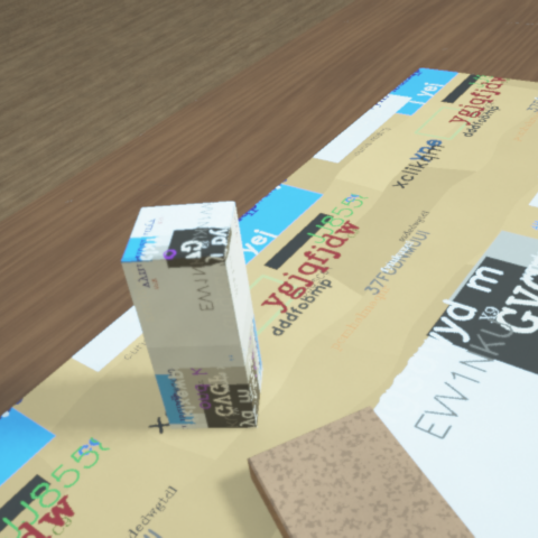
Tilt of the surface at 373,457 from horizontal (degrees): 0 deg
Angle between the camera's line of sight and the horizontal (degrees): 37 deg
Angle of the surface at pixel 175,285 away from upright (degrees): 0 deg
